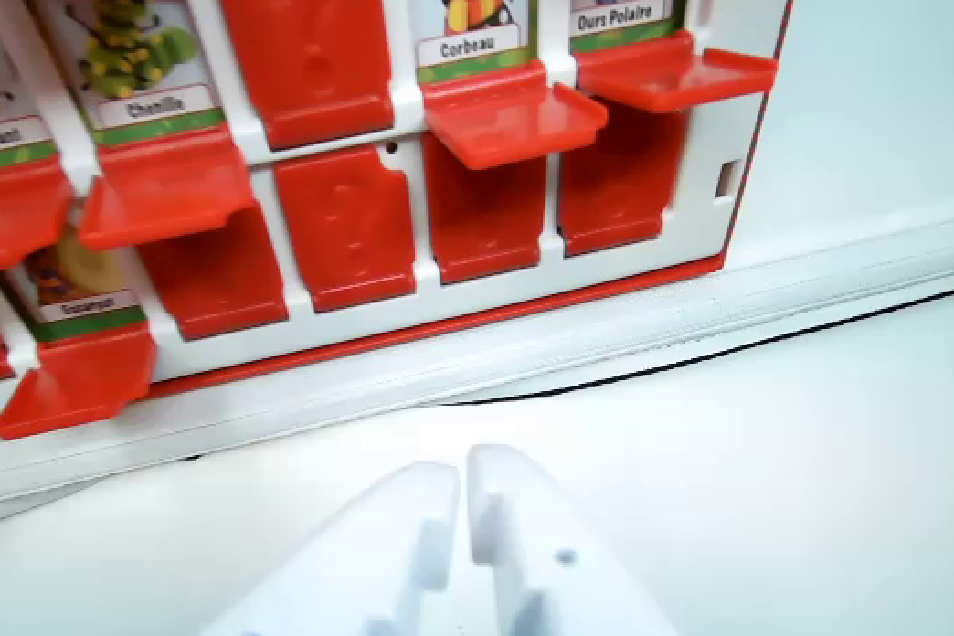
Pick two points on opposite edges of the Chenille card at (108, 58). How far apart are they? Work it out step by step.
Physical span ≈ 2.5 cm
Edges: (62, 74), (194, 31)
Apparent span = √((194 − 62)² + (74 − 31)²) = 139 px
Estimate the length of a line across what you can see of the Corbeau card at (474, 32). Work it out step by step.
Physical span ≈ 2.5 cm
Edges: (413, 32), (534, 32)
Apparent span = 534 − 413 = 121 px
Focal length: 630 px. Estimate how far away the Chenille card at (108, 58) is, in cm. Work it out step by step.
Depth = focal length × physical span ÷ apparent span = 630 × 2.5 ÷ 139 = 11.3 cm
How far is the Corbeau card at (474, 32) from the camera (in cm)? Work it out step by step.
Depth = focal length × physical span ÷ apparent span = 630 × 2.5 ÷ 121 = 13.0 cm
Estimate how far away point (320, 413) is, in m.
0.175
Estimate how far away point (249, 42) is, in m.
0.113
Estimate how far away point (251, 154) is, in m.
0.126
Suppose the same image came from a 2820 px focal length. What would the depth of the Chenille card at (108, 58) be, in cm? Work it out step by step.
Depth = focal length × physical span ÷ apparent span = 2820 × 2.5 ÷ 139 = 50.7 cm
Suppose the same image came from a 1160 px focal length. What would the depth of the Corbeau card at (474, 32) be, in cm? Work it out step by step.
Depth = focal length × physical span ÷ apparent span = 1160 × 2.5 ÷ 121 = 24.0 cm
